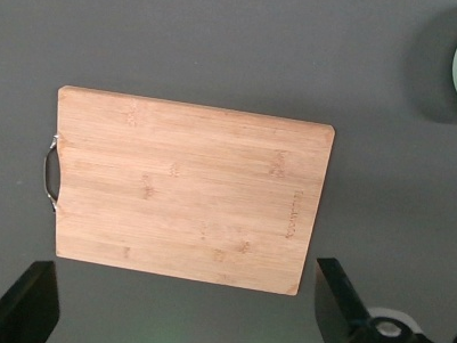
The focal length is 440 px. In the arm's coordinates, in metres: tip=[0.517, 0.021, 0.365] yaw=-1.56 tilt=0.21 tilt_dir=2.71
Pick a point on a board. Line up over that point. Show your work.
Board: pixel (190, 190)
Going straight down, the gripper lands at: (234, 86)
Gap right in the image ~ -0.055 m
Gap up in the image ~ -0.131 m
Image right, in the arm's axes = (cos(yaw), sin(yaw)) = (cos(-1.56), sin(-1.56)) = (0.011, -1.000)
Image up, in the arm's axes = (-sin(yaw), cos(yaw)) = (1.000, 0.011)
Move = gap right * image right + gap up * image up = -0.055 * (0.011, -1.000) + (-0.131) * (1.000, 0.011) = (-0.132, 0.054) m
Target = tip + move = (0.517, 0.021) + (-0.132, 0.054) = (0.385, 0.075) m
Distance to move = sqrt((-0.132)**2 + 0.054**2) = 0.143 m
Lined up to begin with (within 0.02 m)? 0.143 >= 0.02, so no
